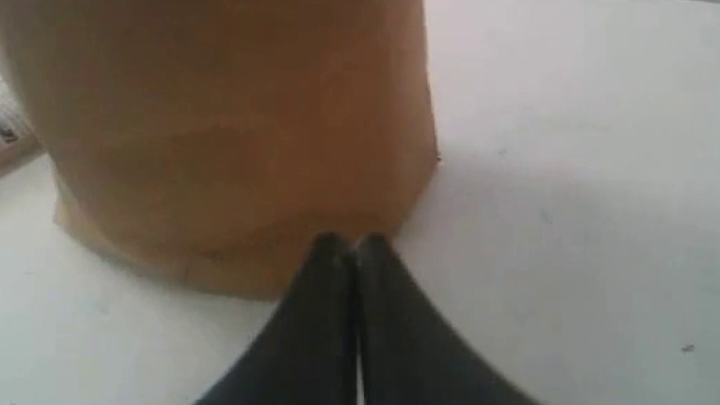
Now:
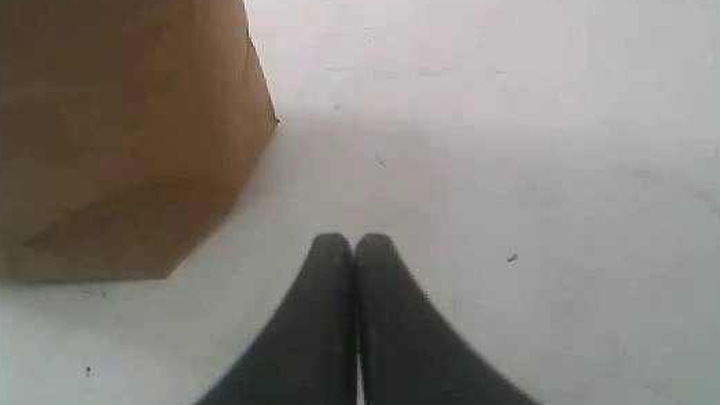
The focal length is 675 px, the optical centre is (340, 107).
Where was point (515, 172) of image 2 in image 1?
[698, 252]
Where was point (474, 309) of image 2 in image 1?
[640, 401]
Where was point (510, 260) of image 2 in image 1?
[684, 349]
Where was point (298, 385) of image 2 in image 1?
on the gripper
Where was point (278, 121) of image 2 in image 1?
[439, 159]
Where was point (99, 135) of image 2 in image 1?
[280, 164]
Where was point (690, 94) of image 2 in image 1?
out of view
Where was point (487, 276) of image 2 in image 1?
[657, 366]
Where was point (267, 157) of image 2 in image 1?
[425, 195]
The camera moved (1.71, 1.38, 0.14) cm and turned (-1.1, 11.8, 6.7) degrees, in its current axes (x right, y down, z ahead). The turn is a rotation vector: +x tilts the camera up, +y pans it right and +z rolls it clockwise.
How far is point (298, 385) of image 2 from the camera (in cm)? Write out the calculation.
In image 1: it moves with the camera, so can't triangulate
Depth ≈ 7.3 cm
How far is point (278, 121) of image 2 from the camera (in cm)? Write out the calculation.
In image 1: (439, 159)
Lens distortion: small
Without the rotation = (439, 159) rotated by (1.1, -11.8, -6.7) degrees = (304, 142)
Disparity in x = 304 − 278 = 26 px
Pixels from centre = 304 − 340 = -36 px
Depth = (focal length × move right − pixels from centre × move ahead) / disparity = (675 × 1.71 − (-36) × 0.14) / 26 = (1154.25 − (-5.04)) / 26 = 1159.29 / 26 = 44.6 cm
